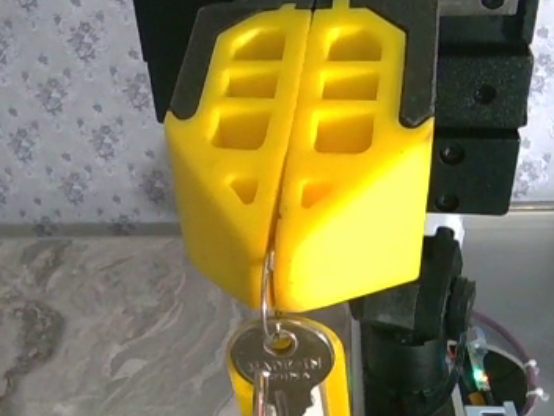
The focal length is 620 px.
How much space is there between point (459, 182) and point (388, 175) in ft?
0.241

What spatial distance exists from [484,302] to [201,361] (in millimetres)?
284

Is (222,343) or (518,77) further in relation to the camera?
(222,343)

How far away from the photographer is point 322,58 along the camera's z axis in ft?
0.406

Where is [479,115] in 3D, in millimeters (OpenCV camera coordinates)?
(52, -24, 163)

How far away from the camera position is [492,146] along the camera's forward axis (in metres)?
0.164

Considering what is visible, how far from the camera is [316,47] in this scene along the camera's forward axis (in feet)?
0.411

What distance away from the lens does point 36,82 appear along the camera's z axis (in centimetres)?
76.5

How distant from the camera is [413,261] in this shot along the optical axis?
0.117m

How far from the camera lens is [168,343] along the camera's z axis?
23.05 inches

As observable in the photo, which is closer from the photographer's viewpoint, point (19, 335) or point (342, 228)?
point (342, 228)

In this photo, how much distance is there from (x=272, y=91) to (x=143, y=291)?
1.871 feet

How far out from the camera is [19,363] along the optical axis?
1.860 feet

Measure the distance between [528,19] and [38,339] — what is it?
0.562 meters

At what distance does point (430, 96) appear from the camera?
0.371 ft

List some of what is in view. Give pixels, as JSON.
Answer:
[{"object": "silver key", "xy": [281, 360]}, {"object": "keyring", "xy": [270, 306]}]

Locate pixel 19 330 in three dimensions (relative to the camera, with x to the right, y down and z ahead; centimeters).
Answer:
(-26.4, 12.5, 61.1)

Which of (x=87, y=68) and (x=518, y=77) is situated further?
(x=87, y=68)
